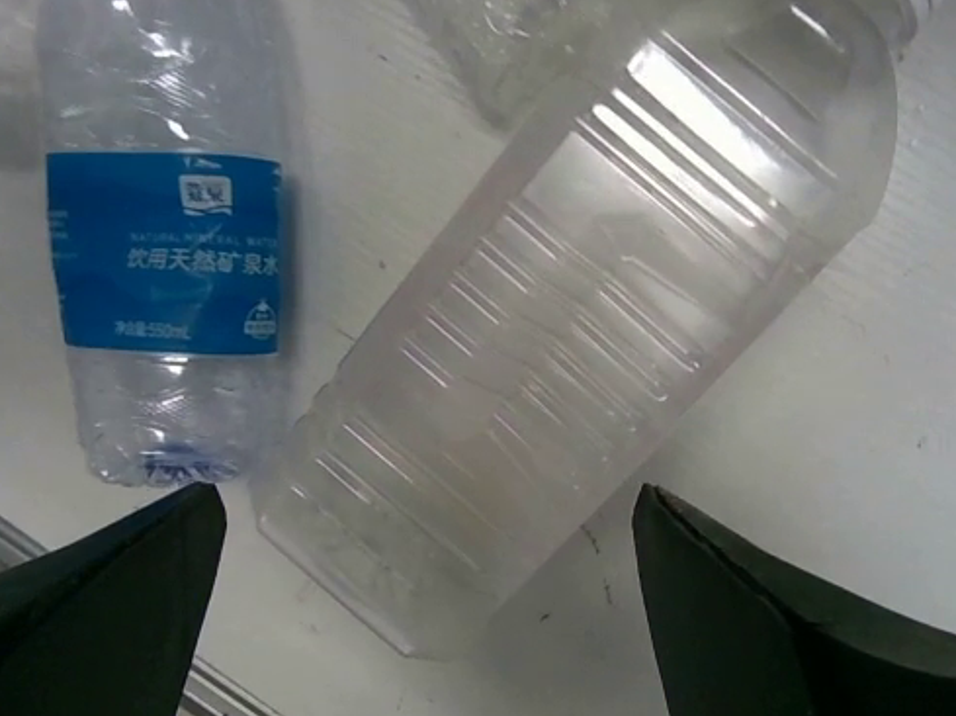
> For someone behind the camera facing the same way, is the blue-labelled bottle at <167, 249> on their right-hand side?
no
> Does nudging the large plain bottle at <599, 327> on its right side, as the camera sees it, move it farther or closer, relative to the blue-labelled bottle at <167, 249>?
closer
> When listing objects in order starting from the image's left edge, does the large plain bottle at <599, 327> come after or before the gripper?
after
